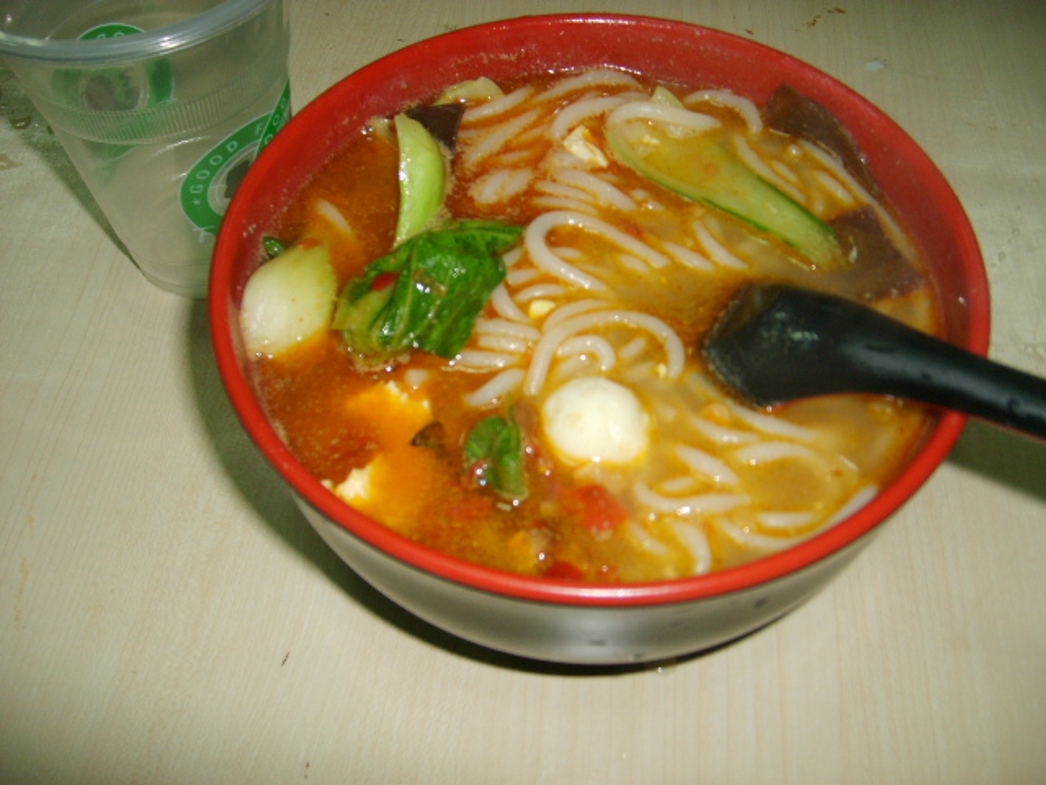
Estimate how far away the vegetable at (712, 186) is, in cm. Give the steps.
Edge pixels: (605, 132), (839, 250)
Real size ≈ 7.3 cm
Size in the image = √((839 - 605)² + (250 - 132)²) = 262 px
Focal length ≈ 1060 px
Distance from the camera = focal length · real size / size in the image = 1060 · 7.3 / 262 = 29.5 cm
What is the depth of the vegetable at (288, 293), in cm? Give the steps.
Edge pixels: (288, 248), (288, 350)
Real size ≈ 2.6 cm
Size in the image = 350 - 248 = 102 px
Distance from the camera = focal length · real size / size in the image = 1060 · 2.6 / 102 = 27.0 cm
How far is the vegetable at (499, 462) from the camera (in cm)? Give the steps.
Edge pixels: (510, 415), (510, 500)
Real size ≈ 1.9 cm
Size in the image = 500 - 415 = 85 px
Distance from the camera = focal length · real size / size in the image = 1060 · 1.9 / 85 = 23.7 cm
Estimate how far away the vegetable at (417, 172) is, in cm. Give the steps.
Edge pixels: (403, 113), (403, 243)
Real size ≈ 3.6 cm
Size in the image = 243 - 113 = 130 px
Distance from the camera = focal length · real size / size in the image = 1060 · 3.6 / 130 = 29.4 cm
